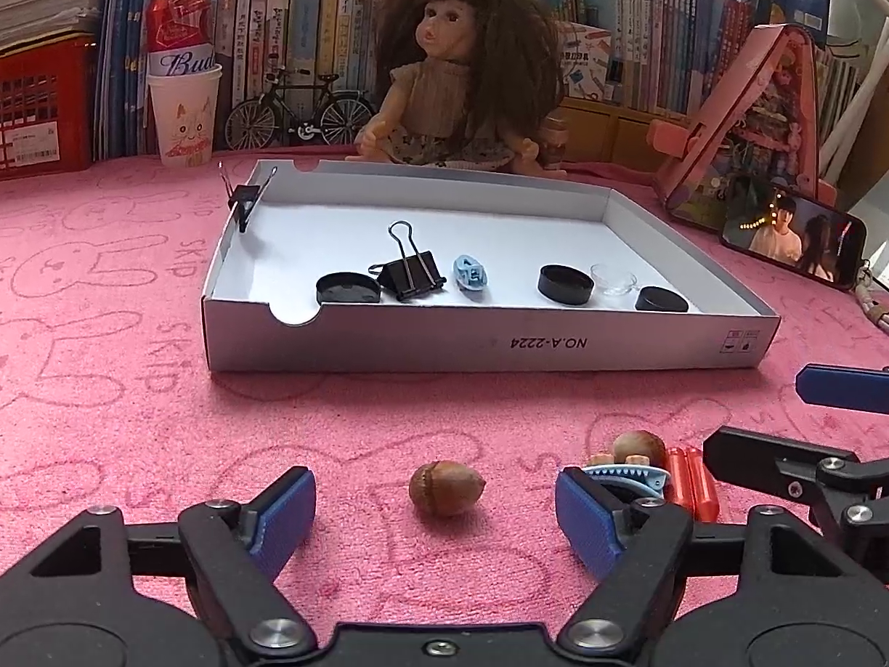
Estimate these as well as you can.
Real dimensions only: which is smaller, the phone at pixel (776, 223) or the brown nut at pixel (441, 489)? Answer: the brown nut
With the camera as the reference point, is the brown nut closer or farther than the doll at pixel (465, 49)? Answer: closer
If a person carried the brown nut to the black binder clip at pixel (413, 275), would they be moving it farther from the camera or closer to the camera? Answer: farther
